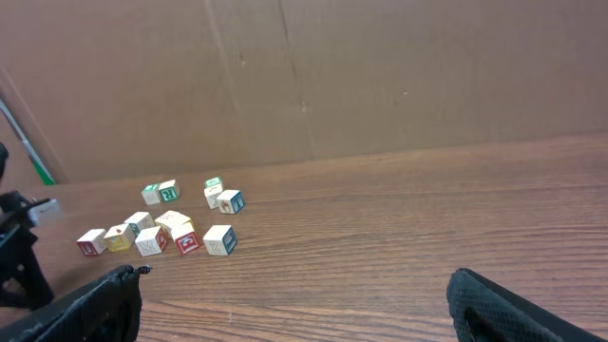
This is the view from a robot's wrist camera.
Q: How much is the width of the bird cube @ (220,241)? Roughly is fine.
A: 5 cm.
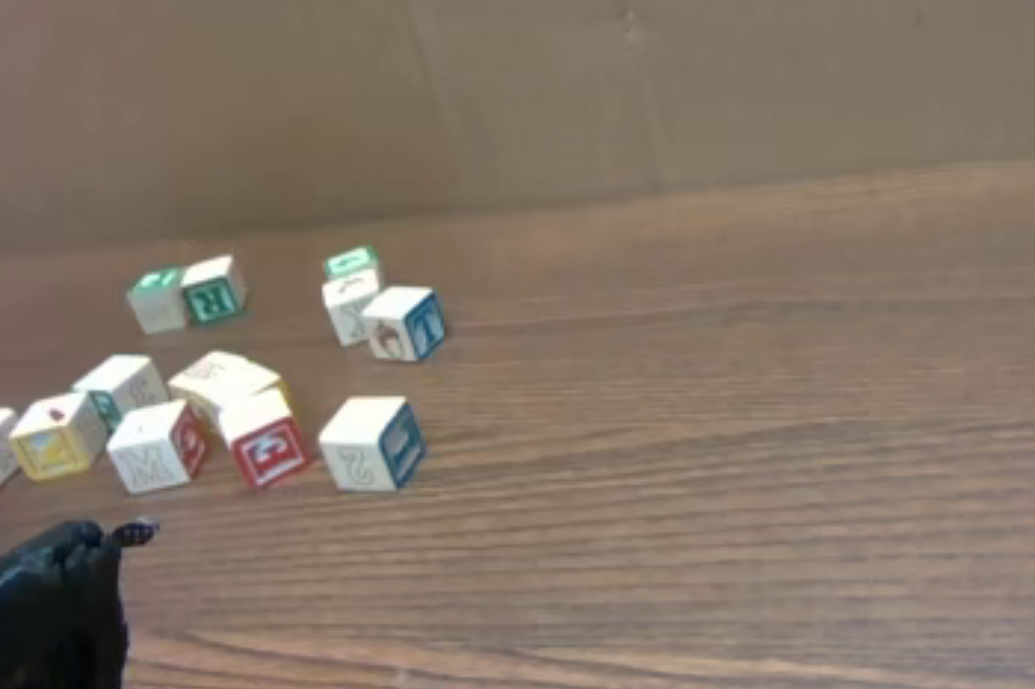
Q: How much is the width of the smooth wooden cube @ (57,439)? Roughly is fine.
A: 4 cm.
